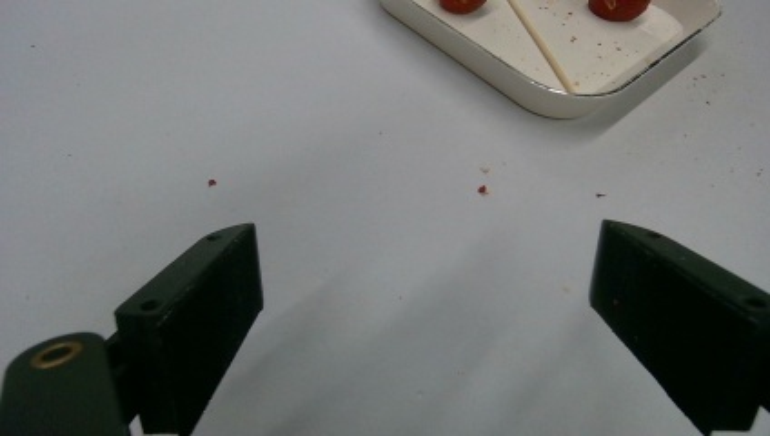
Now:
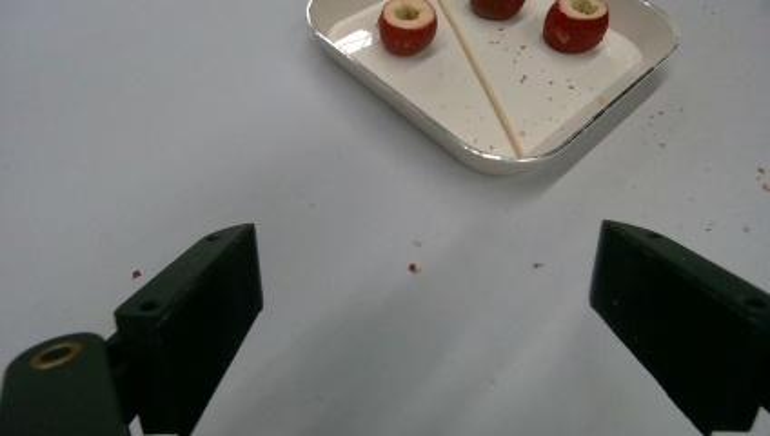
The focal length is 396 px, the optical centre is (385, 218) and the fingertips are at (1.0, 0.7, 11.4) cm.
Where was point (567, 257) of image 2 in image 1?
[626, 190]
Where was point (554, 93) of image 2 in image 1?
[603, 53]
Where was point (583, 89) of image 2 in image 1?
[630, 52]
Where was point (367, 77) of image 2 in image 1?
[429, 20]
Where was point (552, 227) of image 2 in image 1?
[610, 165]
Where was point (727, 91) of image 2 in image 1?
[765, 61]
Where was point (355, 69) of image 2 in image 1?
[415, 17]
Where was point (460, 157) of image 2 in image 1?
[518, 97]
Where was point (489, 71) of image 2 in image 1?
[541, 31]
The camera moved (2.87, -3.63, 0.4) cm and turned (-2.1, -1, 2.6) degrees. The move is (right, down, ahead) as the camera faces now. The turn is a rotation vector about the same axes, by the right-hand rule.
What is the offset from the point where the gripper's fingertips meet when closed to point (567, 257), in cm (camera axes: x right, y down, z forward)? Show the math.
In image 1: (626, 190)
Lens distortion: small
Without the rotation = (626, 190) rotated by (2.1, 1, -2.6) degrees = (635, 164)
Parallax in y = 164 - 257 = -93 px
Pixels from centre = 164 - 218 = -54 px
Depth = (focal length * move down - pixels from centre * move ahead) / parallax = (396 * (-3.63) - (-54) * 0.4) / (-93) = (-1437.48 - (-21.6)) / (-93) = -1415.88 / (-93) = 15.2 cm
Right of the camera = (x - centre x) * depth / focal length = (567 - 385) * 15.2 / 396 = 7.0 cm
Down from the camera = (y - centre y) * depth / focal length = (257 - 218) * 15.2 / 396 = 1.5 cm
Offset = (right, down, depth) - fingertips = (7.0, 1.5, 15.2) - (1.0, 0.7, 11.4) = (6.0, 0.8, 3.8) cm
If I closed now, would that point be between the fingertips? no
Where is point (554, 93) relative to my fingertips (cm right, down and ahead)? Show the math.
In image 1: (603, 53)
Lens distortion: small
Without the rotation = (603, 53) rotated by (2.1, 1, -2.6) degrees = (608, 24)
Parallax in y = 24 - 93 = -69 px
Pixels from centre = 24 - 218 = -194 px
Depth = (focal length * move down - pixels from centre * move ahead) / parallax = (396 * (-3.63) - (-194) * 0.4) / (-69) = (-1437.48 - (-77.6)) / (-69) = -1359.88 / (-69) = 19.7 cm
Right of the camera = (x - centre x) * depth / focal length = (554 - 385) * 19.7 / 396 = 8.4 cm
Down from the camera = (y - centre y) * depth / focal length = (93 - 218) * 19.7 / 396 = -6.2 cm
Offset = (right, down, depth) - fingertips = (8.4, -6.2, 19.7) - (1.0, 0.7, 11.4) = (7.4, -6.9, 8.3) cm
If I closed now, would that point be between the fingertips? no
